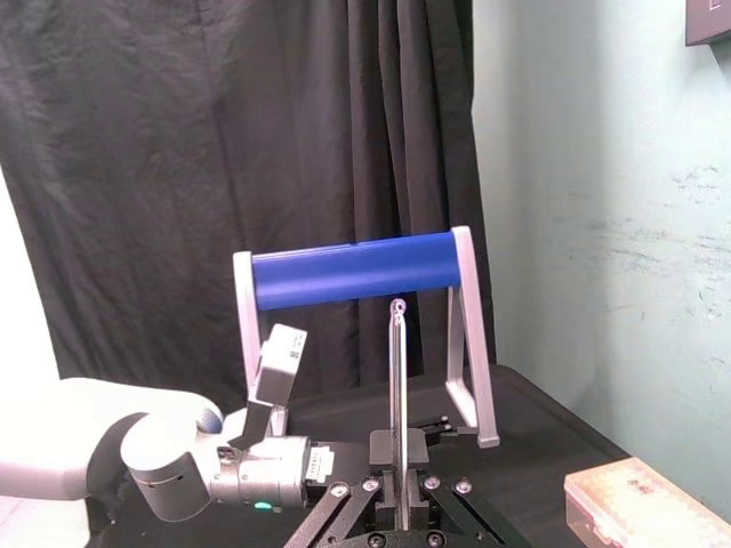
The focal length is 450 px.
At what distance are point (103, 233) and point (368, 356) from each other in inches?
33.45

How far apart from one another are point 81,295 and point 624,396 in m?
1.467

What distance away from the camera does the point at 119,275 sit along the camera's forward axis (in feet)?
4.313

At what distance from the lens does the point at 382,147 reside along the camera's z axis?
104.1 cm

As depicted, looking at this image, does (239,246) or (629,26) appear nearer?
(629,26)

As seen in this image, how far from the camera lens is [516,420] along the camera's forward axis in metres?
0.627

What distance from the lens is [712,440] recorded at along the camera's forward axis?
2.389ft

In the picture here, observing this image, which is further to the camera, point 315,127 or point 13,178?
point 13,178

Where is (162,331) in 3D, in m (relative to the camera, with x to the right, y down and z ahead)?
(-0.618, 0.150, 1.337)

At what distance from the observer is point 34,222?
1310 millimetres

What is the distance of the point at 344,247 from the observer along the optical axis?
0.567m

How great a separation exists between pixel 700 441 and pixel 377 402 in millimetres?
553

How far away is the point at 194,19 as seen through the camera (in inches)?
44.86

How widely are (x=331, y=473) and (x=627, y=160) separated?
2.498 feet

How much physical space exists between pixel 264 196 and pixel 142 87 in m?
0.436

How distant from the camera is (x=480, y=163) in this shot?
1.365 meters

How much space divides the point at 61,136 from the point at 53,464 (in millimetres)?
1210

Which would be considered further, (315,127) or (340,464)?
(315,127)

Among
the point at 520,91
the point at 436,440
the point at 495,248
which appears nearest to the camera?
the point at 436,440

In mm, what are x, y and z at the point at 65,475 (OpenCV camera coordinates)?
(-246, 157, 361)

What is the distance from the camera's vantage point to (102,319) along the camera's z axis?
1352 mm

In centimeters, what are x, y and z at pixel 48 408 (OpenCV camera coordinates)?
(-28.1, 11.1, 39.0)

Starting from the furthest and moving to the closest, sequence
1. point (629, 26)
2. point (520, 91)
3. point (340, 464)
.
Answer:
point (520, 91)
point (629, 26)
point (340, 464)
